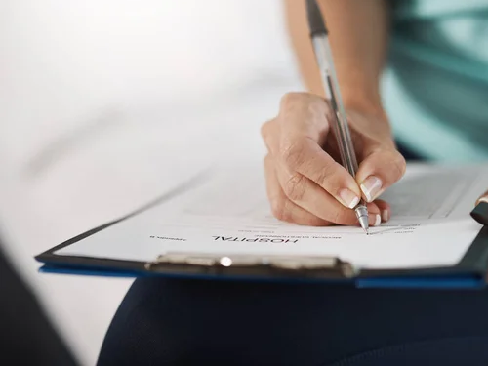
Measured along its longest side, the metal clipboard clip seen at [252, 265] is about 99 mm.
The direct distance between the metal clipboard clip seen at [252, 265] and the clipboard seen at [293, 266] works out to 20 mm.
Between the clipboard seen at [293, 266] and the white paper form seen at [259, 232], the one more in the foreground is the clipboard.
